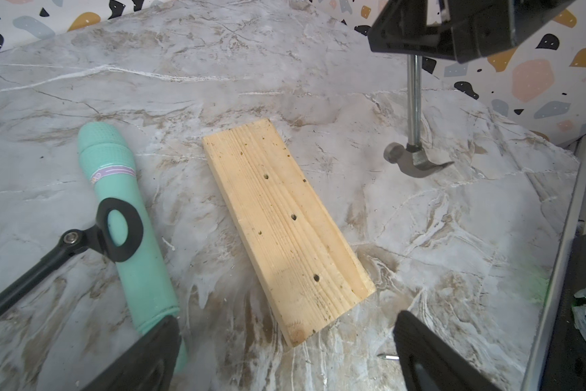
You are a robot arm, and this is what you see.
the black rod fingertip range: 20.6 cm
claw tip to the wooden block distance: 10.7 cm
